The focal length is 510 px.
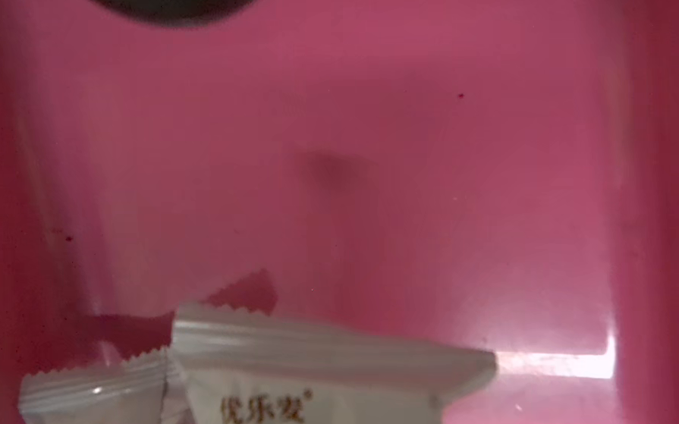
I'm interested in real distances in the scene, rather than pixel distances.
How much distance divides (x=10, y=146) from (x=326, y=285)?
8.9 cm

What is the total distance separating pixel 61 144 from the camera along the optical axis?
0.137m

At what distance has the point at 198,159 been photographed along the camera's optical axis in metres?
0.135

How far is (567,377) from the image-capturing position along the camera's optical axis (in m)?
0.135

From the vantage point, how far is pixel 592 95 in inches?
4.89

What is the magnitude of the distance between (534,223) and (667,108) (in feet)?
0.122

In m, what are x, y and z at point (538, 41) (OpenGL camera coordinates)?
(0.048, 0.039, -0.124)

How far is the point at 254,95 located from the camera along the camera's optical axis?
0.432 feet

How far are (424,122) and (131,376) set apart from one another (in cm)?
9.6

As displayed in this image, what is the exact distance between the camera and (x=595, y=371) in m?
0.135

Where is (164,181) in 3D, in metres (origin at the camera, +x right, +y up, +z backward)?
(-0.048, 0.008, -0.137)

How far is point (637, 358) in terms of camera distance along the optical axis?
13.0 centimetres

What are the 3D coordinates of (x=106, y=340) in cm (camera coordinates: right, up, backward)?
(-6.7, -3.4, -14.5)

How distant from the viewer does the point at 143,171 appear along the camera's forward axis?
13.7 cm

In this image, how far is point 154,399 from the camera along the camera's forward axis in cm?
12.4

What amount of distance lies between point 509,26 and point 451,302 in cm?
6.6

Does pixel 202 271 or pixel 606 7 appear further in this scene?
pixel 202 271

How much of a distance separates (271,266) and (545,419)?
0.271 feet

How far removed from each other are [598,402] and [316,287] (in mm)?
79
